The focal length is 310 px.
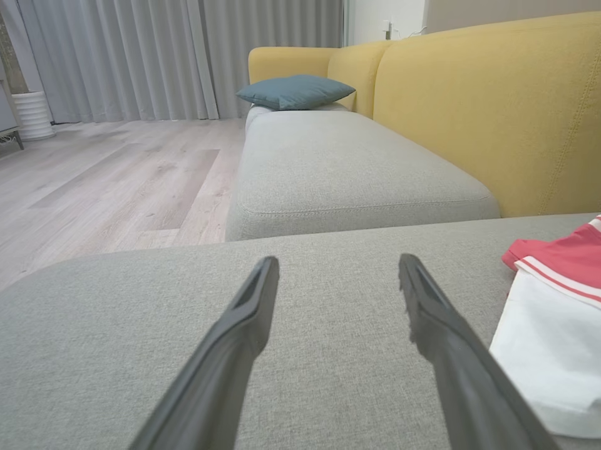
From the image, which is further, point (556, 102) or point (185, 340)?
point (556, 102)

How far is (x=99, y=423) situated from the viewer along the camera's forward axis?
0.189m

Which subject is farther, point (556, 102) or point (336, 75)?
point (336, 75)

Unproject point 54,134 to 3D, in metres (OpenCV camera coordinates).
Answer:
(-2.139, -0.793, 2.873)

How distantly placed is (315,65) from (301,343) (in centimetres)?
271.9

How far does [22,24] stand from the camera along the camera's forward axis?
117.23 inches

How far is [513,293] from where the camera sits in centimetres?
21.8

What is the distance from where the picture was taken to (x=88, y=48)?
10.369 feet

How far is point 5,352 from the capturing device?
25.3 cm

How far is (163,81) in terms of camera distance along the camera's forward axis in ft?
10.909

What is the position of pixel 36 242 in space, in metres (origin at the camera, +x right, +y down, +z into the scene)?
(-0.946, 0.063, 1.176)

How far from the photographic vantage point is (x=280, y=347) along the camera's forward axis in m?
0.226

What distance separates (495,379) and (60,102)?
4.294 meters

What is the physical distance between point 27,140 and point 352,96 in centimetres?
268.6

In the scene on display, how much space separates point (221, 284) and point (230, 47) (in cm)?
356.0

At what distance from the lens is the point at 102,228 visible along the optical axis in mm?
1247

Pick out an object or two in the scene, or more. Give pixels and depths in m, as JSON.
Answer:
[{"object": "yellow backrest", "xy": [531, 107], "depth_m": 0.550}]

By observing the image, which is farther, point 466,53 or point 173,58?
point 173,58
